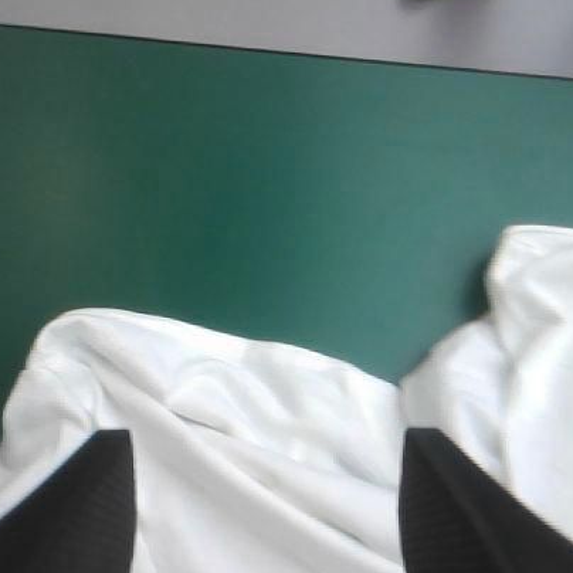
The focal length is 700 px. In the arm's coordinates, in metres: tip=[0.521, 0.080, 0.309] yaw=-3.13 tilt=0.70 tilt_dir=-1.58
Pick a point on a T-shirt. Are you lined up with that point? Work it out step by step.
T-shirt: at (287, 470)
Going straight down, the gripper lands at: (268, 514)
Offset right in the picture ≈ 0.009 m
Offset up in the picture ≈ 0.019 m
Picture right, in the arm's axes = (cos(yaw), sin(yaw)) = (cos(-3.13), sin(-3.13)) = (-1.000, -0.012)
Picture up, in the arm's axes = (-sin(yaw), cos(yaw)) = (0.012, -1.000)
Move = offset right · picture right + offset up · picture up = 0.009 · (-1.000, -0.012) + 0.019 · (0.012, -1.000) = (-0.009, -0.019) m
Target = tip + move = (0.521, 0.080) + (-0.009, -0.019) = (0.512, 0.061) m
Distance to move = √((-0.009)² + (-0.019)²) = 0.021 m
Lined up (within 0.02 m)? 0.021 ≥ 0.02, so no
